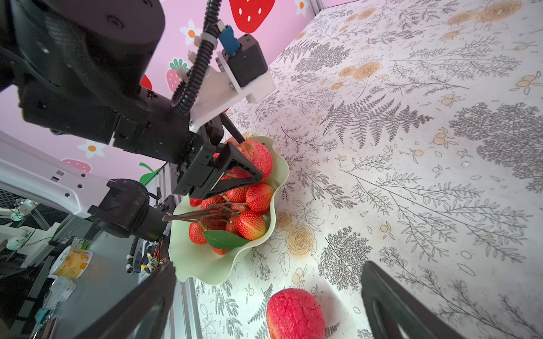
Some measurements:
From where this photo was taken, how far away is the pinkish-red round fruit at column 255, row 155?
I'd estimate 24.5 cm.
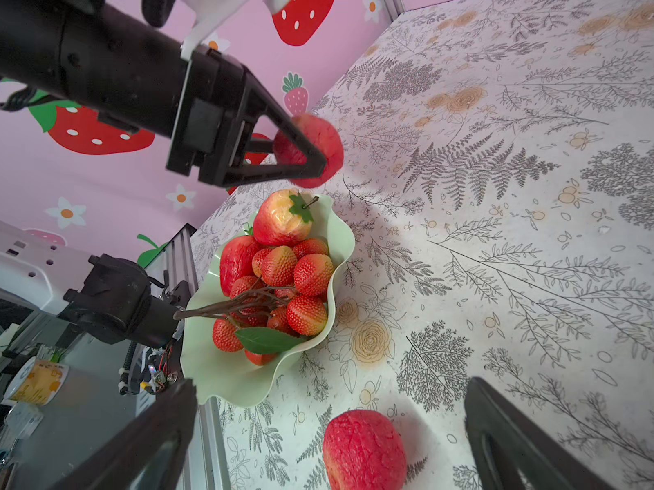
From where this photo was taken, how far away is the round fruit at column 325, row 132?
I'd estimate 21.4 cm.
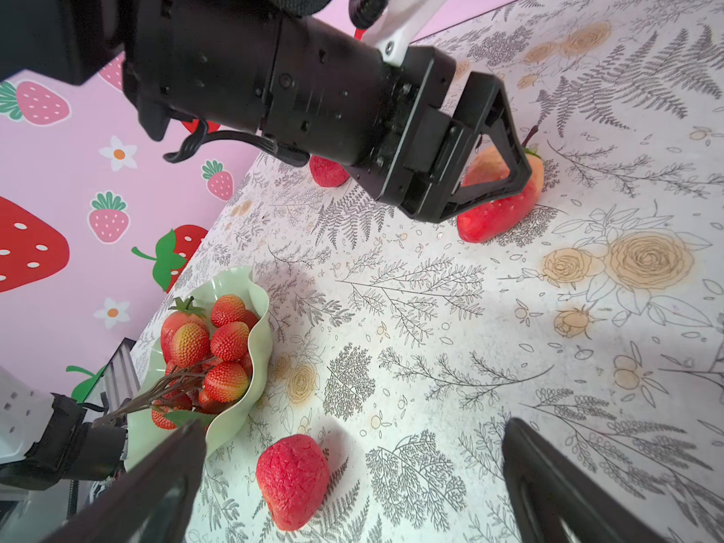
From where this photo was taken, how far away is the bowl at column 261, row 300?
I'd estimate 33.1 cm.
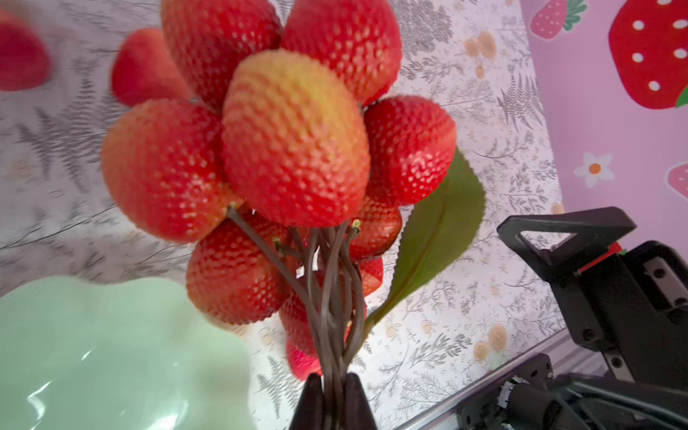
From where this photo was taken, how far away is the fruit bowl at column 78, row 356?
I'd estimate 22.4 cm.
